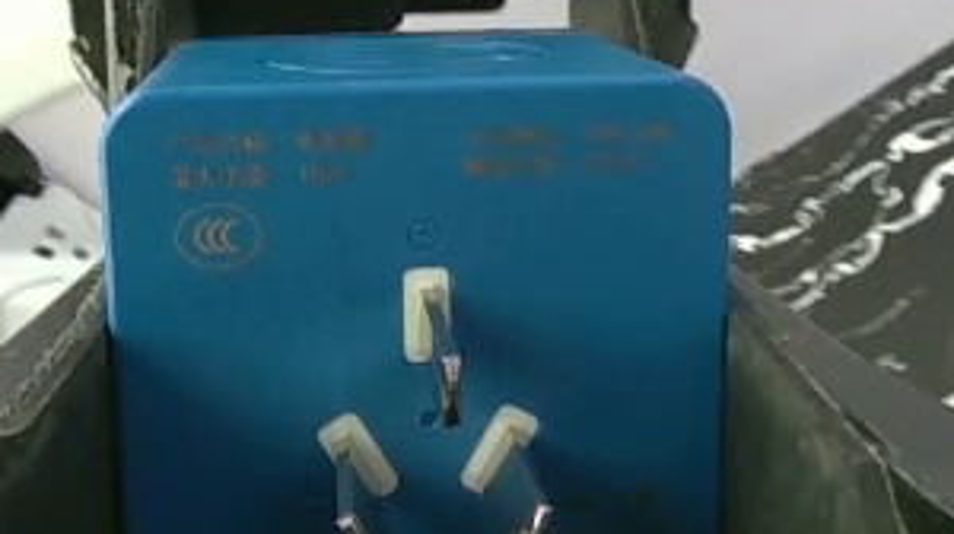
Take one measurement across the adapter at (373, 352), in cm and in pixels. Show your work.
Actual size ~ 5.7 cm
Edges: (117, 362), (724, 339)
Size in the image = sqrt((724 - 117)**2 + (362 - 339)**2) = 607 px
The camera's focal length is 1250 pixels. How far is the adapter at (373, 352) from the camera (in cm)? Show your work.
Distance from the camera = focal length * actual size / size in the image = 1250 * 5.7 / 607 = 11.7 cm
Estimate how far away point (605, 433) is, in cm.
12.0
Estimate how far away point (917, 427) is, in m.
0.093
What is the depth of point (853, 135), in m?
0.698
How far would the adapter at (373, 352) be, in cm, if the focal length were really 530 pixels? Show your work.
Distance from the camera = focal length * actual size / size in the image = 530 * 5.7 / 607 = 5.0 cm
